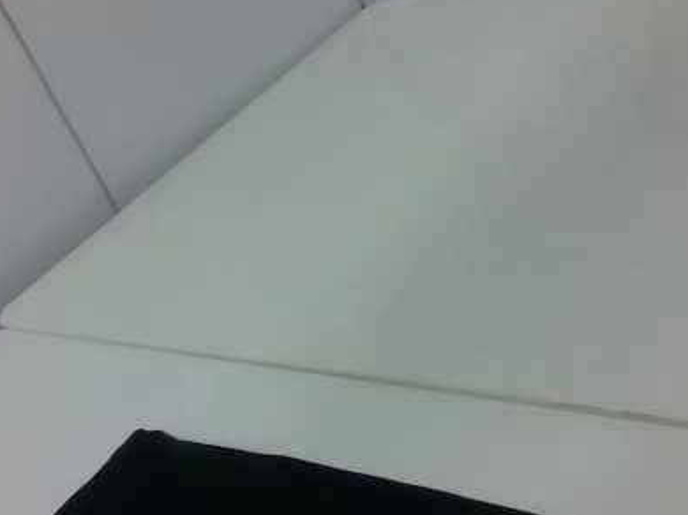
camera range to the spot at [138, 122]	1.05 meters
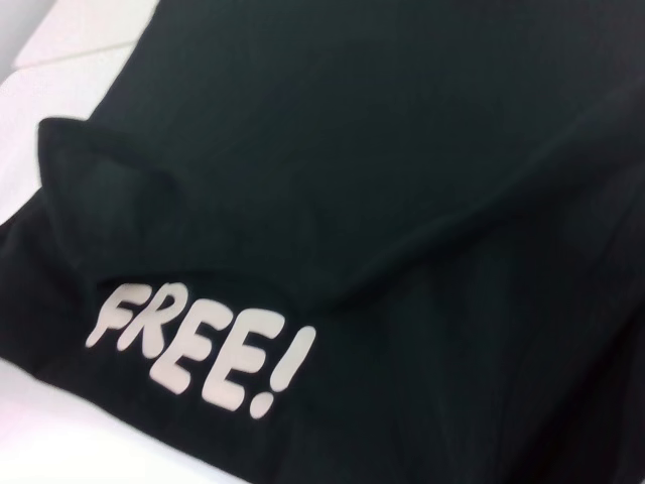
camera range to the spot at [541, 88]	0.32 meters
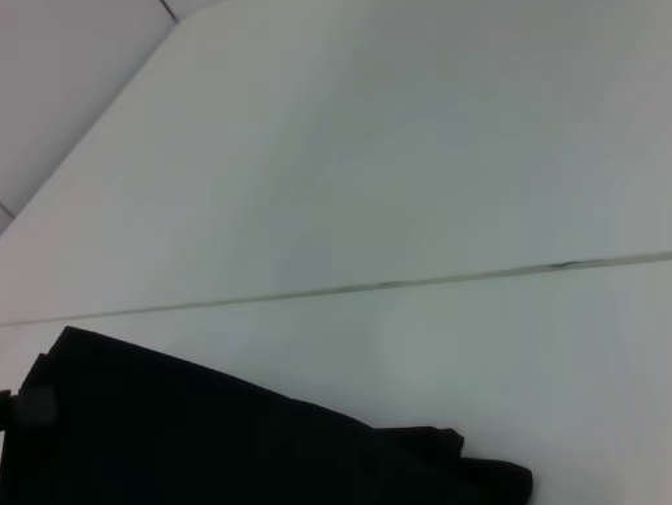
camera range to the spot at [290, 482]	0.39 meters
